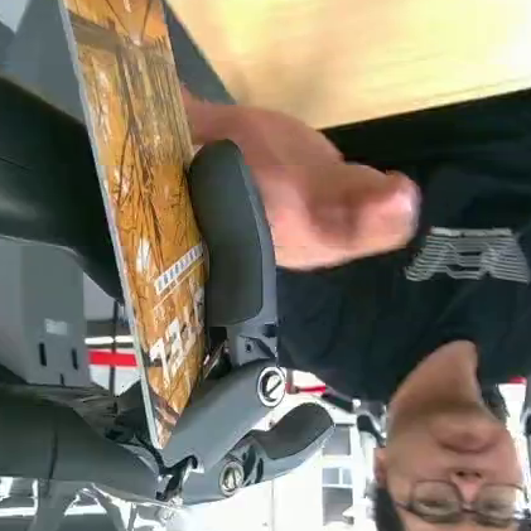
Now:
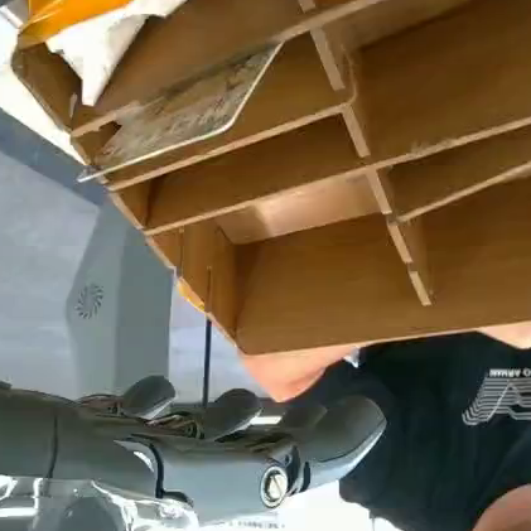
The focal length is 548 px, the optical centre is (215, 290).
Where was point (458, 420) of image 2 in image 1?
[400, 275]
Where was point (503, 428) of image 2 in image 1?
[443, 283]
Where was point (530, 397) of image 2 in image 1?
[468, 257]
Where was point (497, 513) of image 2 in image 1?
[432, 366]
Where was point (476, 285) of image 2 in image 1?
out of view
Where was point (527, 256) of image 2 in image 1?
out of view
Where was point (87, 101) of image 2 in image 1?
out of view
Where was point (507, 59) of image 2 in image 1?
out of view
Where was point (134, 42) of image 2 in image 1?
out of view
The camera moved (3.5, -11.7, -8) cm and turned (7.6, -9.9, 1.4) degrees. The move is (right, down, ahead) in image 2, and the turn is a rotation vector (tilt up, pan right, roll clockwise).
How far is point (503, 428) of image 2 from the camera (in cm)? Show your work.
In image 1: (443, 283)
Lens distortion: small
Corrected for the turn = (443, 283) rotated by (-7.6, 9.9, -1.4) degrees = (567, 352)
Parallax in y = 352 - 428 = -76 px
Pixels from centre = 352 - 290 = 62 px
Depth = (focal length * move down - pixels from centre * move ahead) / parallax = (548 * (-11.7) - 62 * (-8)) / (-76) = (-6411.6 - (-496)) / (-76) = -5915.6 / (-76) = 77.8 cm
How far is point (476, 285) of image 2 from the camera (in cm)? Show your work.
In image 1: out of view, so can't triangulate
Estimated depth ≈ 23.3 cm
